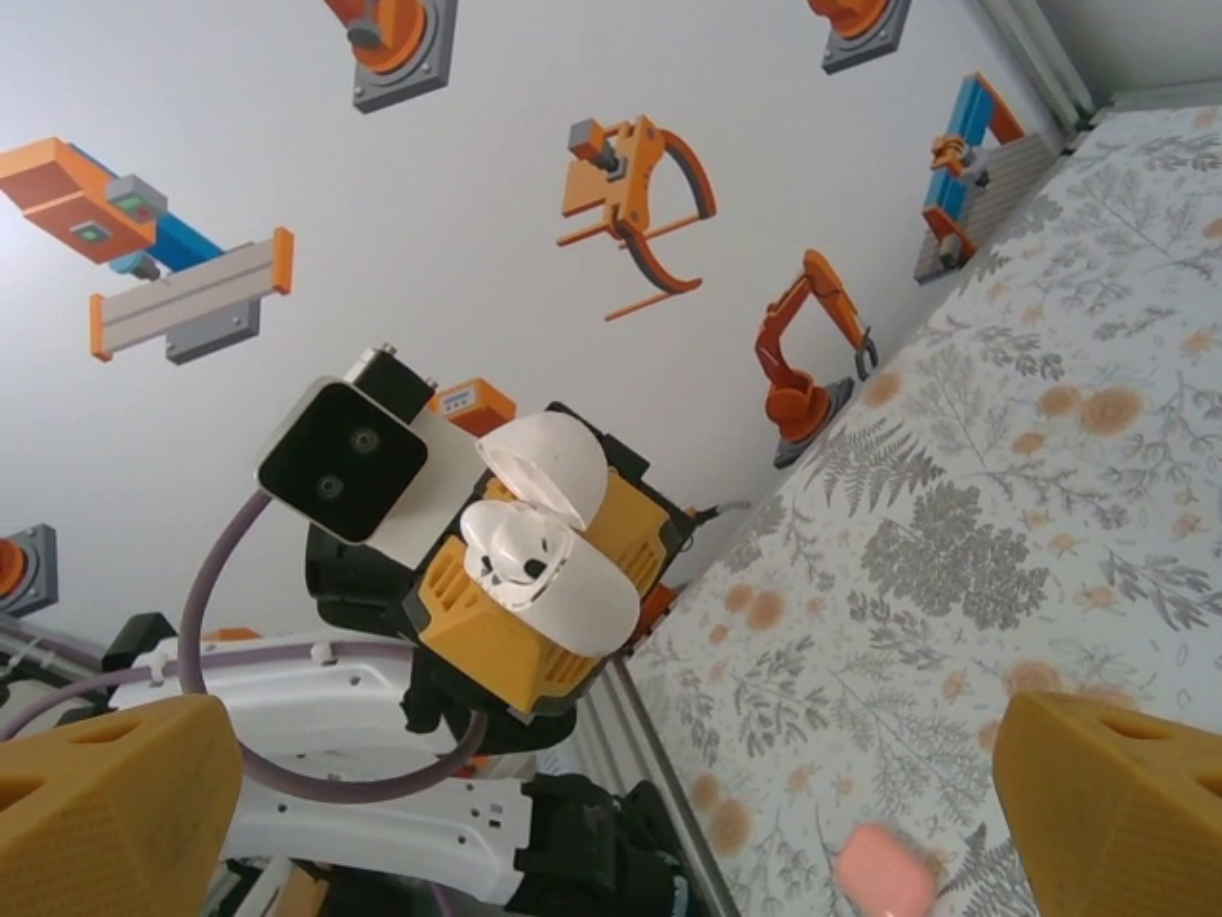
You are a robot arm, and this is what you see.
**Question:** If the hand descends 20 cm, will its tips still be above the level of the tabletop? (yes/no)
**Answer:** yes

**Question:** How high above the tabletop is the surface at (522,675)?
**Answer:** 36.1 cm

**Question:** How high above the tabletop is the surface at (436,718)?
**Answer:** 29.5 cm

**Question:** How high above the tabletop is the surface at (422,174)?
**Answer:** 43.3 cm

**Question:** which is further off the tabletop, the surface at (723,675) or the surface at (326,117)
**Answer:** the surface at (326,117)

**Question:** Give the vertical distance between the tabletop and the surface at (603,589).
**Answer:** 37.6 cm

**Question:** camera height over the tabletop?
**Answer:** 45.3 cm

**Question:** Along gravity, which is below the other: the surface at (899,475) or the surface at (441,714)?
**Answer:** the surface at (899,475)

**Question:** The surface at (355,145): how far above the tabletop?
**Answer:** 48.7 cm

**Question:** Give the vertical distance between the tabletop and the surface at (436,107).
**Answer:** 45.6 cm

